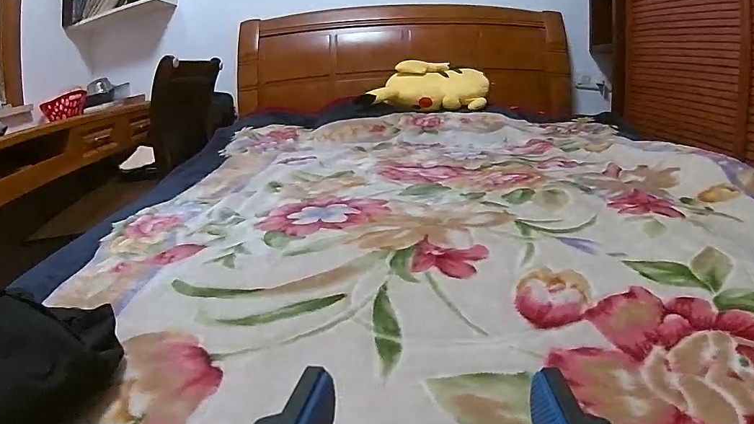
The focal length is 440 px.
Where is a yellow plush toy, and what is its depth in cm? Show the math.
Pixel: (430, 87)
Edge pixels: (383, 82), (489, 91)
Apparent size = √((489 − 383)² + (91 − 82)²) = 106 px
Actual size ≈ 39.9 cm
Distance from the camera = focal length × actual size / apparent size = 440 × 39.9 / 106 = 165.6 cm
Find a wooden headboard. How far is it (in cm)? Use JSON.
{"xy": [403, 50], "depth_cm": 170.0}
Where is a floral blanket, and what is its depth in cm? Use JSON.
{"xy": [438, 245], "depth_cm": 54.4}
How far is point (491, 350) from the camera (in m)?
0.344
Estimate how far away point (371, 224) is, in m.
0.623
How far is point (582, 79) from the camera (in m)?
1.932
